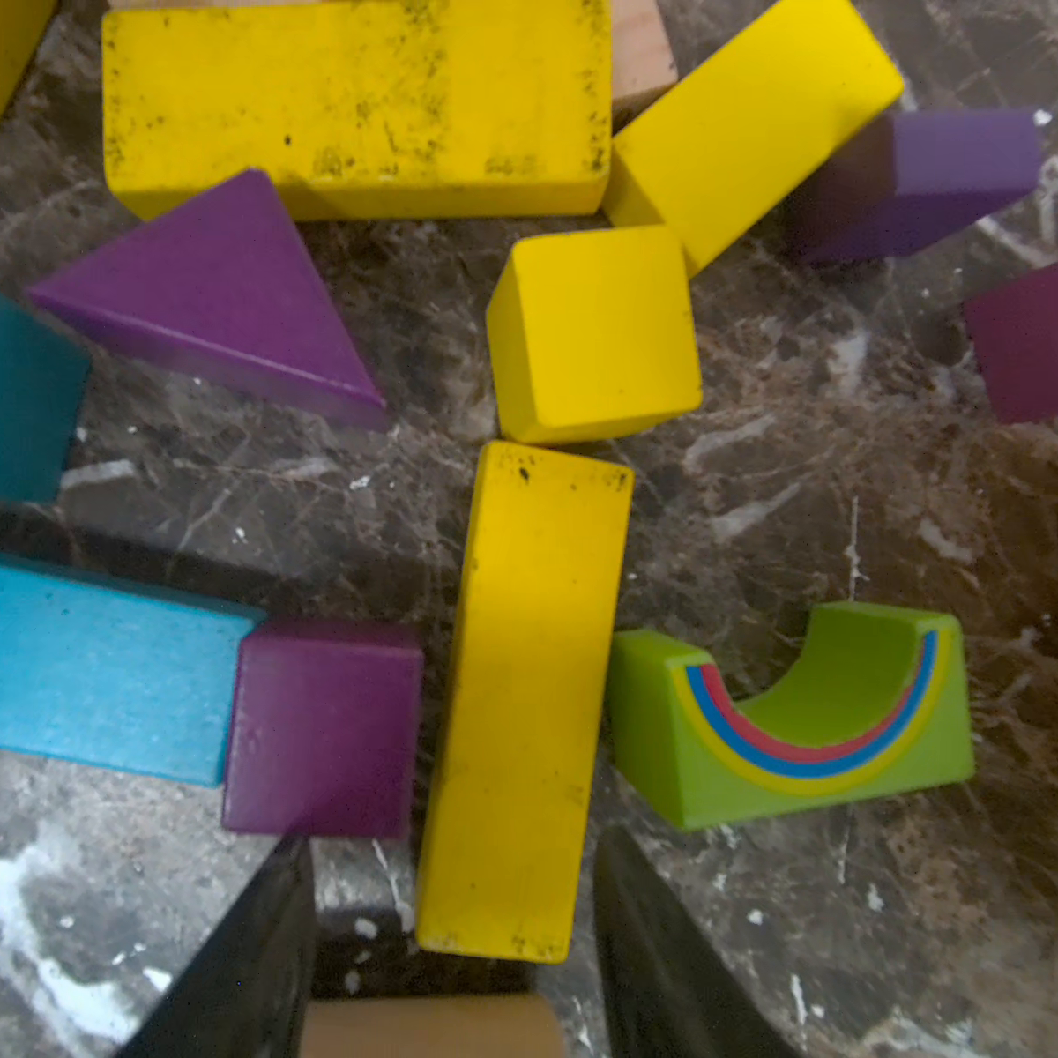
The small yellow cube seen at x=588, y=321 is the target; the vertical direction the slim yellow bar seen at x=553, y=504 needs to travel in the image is up.
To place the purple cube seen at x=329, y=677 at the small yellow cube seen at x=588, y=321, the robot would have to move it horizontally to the right in the image.
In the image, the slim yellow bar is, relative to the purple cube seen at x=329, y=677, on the right.
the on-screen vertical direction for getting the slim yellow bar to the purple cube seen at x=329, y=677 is down
